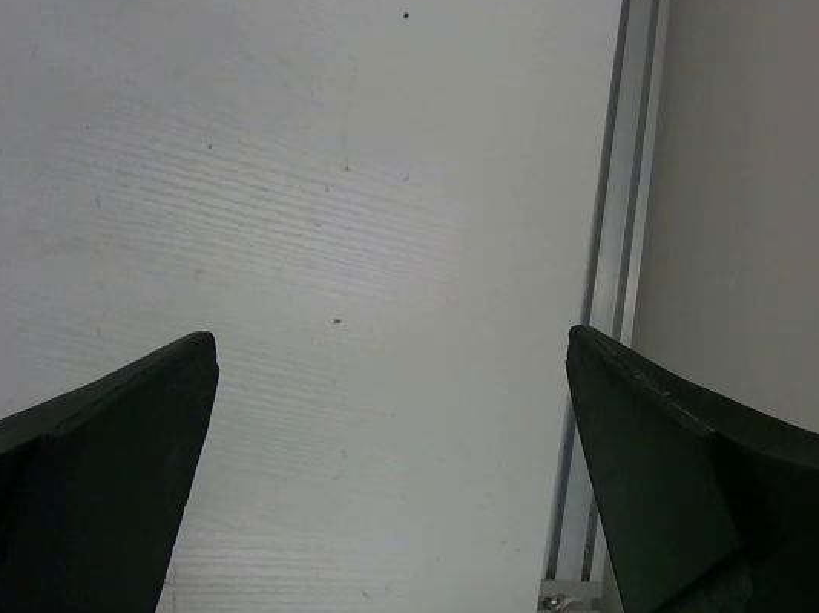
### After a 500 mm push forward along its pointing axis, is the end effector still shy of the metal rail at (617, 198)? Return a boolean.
False

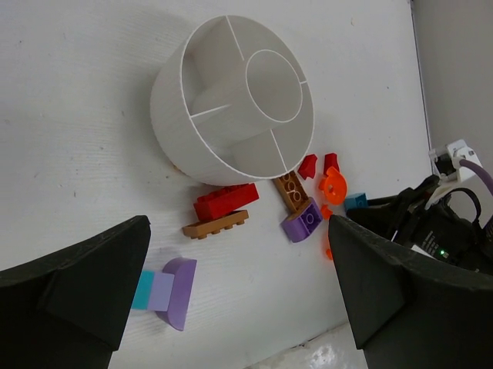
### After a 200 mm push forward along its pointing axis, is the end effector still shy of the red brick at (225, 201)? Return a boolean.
False

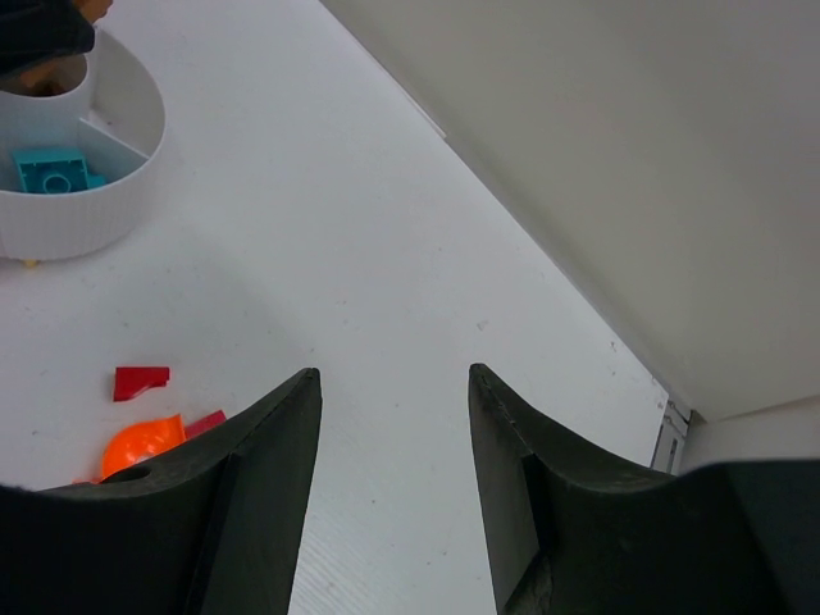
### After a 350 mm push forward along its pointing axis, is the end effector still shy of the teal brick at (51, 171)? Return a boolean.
False

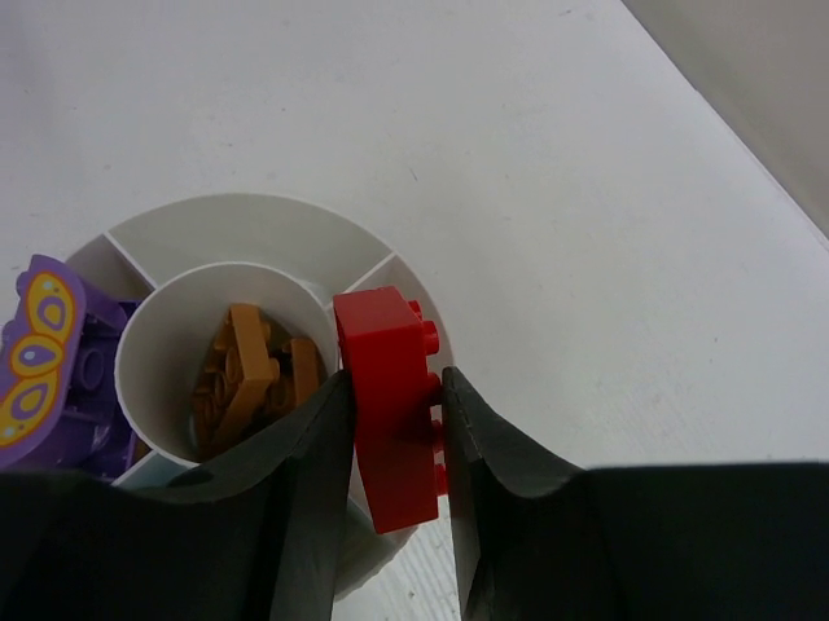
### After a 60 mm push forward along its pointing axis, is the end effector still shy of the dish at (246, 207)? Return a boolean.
True

